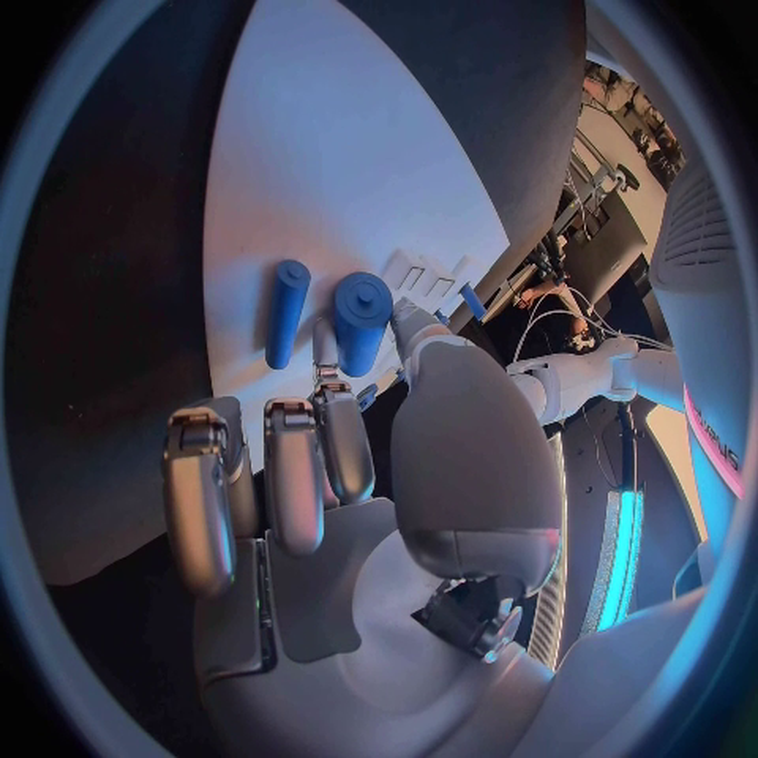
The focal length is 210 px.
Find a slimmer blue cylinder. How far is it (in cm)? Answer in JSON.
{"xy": [285, 310], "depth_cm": 8.1}
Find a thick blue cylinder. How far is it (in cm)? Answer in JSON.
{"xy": [360, 321], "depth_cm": 11.9}
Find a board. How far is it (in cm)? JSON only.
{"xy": [348, 142], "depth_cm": 5.7}
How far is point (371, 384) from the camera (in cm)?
36.5
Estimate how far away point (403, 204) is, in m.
0.098
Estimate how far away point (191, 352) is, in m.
0.079
